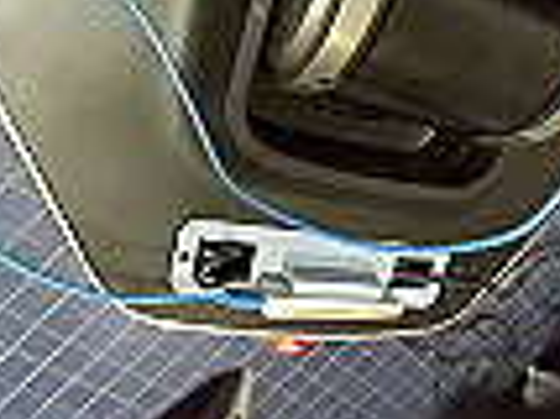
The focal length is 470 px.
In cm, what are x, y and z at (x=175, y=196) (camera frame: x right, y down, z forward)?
(-6.6, -0.8, 29.9)

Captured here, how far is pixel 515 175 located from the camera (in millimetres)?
375

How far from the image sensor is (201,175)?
0.299m

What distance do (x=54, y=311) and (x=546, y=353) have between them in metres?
1.075

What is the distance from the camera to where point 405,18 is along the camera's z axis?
208mm

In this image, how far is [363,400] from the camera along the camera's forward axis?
971 mm

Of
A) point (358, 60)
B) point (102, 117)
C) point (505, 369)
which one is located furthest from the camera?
point (505, 369)

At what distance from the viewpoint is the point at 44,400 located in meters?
0.732

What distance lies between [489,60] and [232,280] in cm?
20.7

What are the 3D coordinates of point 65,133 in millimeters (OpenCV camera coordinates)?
(-119, -43, 267)

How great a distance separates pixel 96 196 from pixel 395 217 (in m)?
0.209

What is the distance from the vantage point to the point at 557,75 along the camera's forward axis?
243mm

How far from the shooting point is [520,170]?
374 millimetres

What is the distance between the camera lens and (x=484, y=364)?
3.416 ft

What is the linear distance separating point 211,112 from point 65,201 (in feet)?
0.327

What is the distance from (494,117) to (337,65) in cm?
10.4

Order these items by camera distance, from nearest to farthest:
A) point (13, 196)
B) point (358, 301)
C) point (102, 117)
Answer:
point (102, 117)
point (358, 301)
point (13, 196)

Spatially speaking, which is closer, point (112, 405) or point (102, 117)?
point (102, 117)

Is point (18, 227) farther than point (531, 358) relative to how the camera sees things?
No

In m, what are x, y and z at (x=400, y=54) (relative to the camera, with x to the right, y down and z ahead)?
(0.058, -0.074, 0.220)

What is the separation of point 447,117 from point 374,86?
54 millimetres

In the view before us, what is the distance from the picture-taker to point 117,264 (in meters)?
0.302

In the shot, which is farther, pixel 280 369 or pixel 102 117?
pixel 280 369
